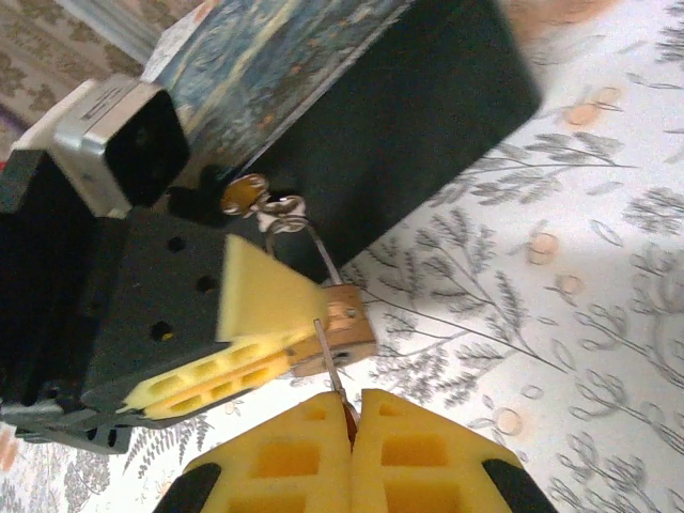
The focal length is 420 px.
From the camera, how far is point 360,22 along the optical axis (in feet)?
0.490

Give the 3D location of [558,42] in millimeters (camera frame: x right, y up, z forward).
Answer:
(102, 102, 197)

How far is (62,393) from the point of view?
0.106m

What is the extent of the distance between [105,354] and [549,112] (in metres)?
0.195

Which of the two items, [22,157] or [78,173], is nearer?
[22,157]

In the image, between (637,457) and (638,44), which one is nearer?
(637,457)

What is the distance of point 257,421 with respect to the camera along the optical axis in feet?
0.741

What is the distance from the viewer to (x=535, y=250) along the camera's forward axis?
0.166 meters

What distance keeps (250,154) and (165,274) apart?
66 millimetres

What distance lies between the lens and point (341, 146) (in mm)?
168

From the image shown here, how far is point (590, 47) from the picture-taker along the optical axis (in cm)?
18.5

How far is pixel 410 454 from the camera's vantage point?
0.238 feet

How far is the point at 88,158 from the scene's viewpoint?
0.150m

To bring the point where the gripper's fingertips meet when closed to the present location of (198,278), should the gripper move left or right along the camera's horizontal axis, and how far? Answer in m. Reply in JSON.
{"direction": "left", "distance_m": 0.042}

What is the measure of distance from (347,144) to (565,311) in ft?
0.340

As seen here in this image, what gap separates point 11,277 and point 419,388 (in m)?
0.145

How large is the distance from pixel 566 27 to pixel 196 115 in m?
0.188

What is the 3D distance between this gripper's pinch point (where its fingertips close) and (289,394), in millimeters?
135

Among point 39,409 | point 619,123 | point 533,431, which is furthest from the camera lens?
point 619,123

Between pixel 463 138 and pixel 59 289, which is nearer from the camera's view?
pixel 59 289

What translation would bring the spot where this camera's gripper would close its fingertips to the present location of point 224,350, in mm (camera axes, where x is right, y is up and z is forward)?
(-34, 10, 21)

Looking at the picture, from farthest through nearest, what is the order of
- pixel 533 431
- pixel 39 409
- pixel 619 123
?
pixel 619 123, pixel 533 431, pixel 39 409

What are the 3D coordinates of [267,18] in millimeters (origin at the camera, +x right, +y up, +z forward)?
(-38, 117, 204)

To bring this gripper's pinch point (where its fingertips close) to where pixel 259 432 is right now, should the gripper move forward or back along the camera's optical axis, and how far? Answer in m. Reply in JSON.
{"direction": "back", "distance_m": 0.019}

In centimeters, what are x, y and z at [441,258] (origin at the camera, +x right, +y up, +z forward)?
(4.5, -0.1, 19.2)

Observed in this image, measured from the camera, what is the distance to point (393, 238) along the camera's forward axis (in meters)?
0.215

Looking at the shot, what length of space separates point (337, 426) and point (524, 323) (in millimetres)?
109
